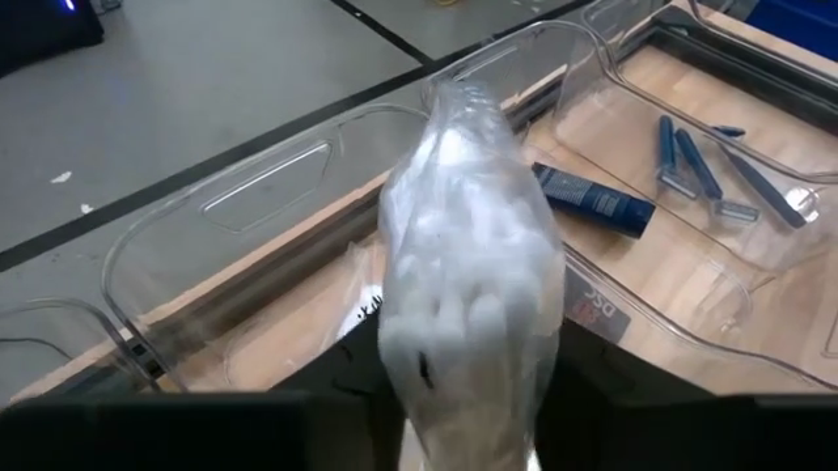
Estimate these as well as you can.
### If the black tube seen at <592, 198> were slid sideways to the nearer side edge of the photo, which edge would it reach, left or right?
right

### In the camera image, with column numbers increasing rightward, does the black tube seen at <592, 198> have a smaller or larger column number than the gripper?
larger

